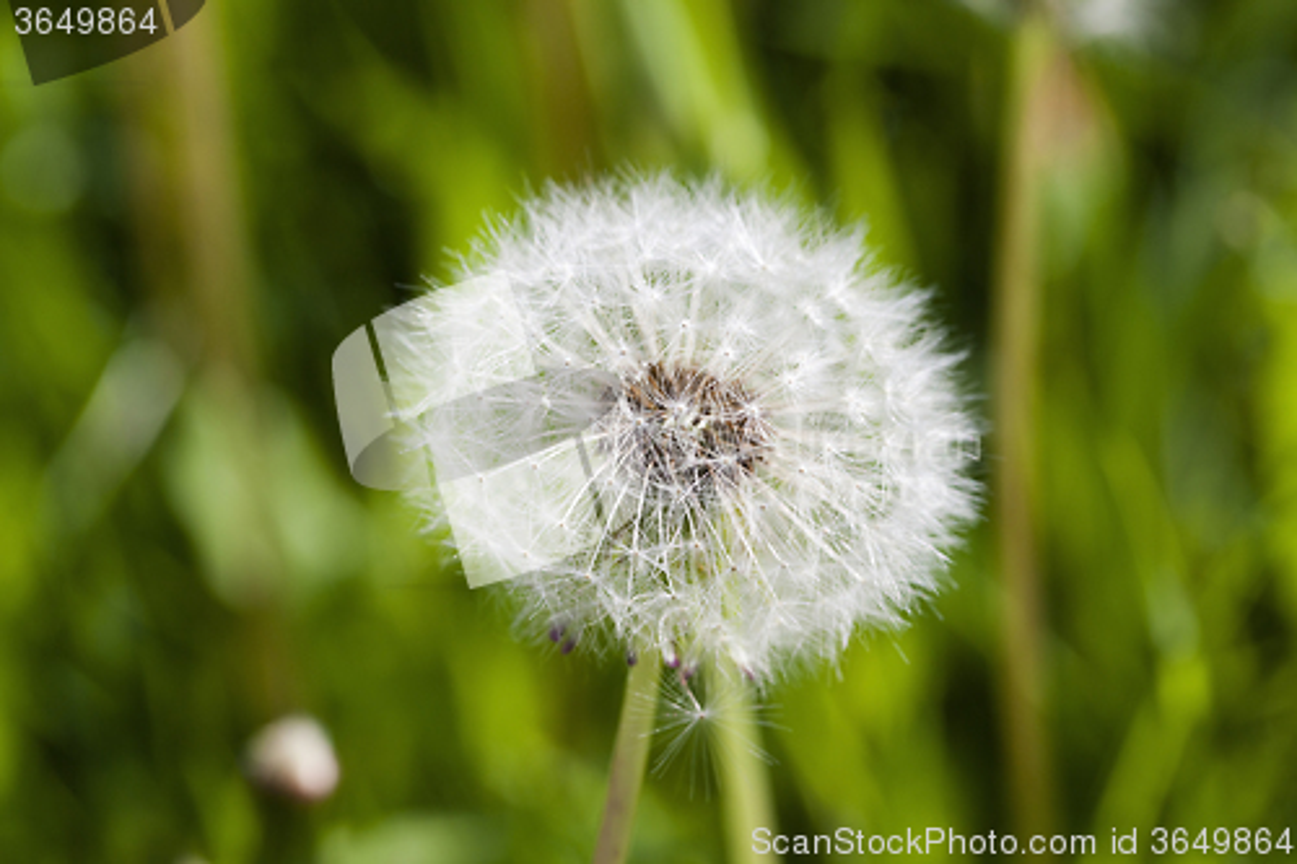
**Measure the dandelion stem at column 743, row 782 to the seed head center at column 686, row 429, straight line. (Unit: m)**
Approximately 0.035 m.

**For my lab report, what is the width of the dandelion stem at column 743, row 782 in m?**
Approximately 0.004 m.

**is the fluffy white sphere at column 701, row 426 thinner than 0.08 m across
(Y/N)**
Y.

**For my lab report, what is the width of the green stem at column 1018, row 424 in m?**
Approximately 0.004 m.

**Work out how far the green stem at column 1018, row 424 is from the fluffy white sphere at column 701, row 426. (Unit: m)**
Approximately 0.067 m.

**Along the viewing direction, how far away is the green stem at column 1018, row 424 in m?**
Approximately 0.183 m.

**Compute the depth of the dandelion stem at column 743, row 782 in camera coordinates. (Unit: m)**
Approximately 0.142 m.

